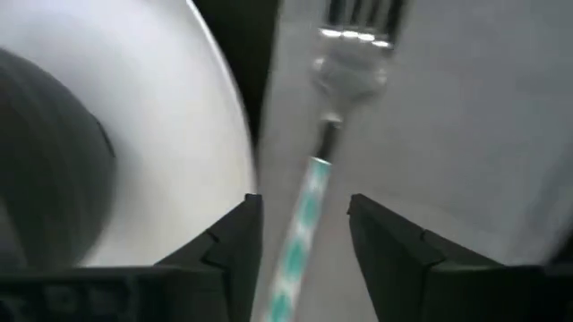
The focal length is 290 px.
Which way should the grey napkin at (447, 135) slide to reach the nearer side edge of the photo, right or left?
Right
Would the centre of the photo get closer to the grey napkin at (447, 135) if the grey napkin at (447, 135) were nudged slightly rightward?
No
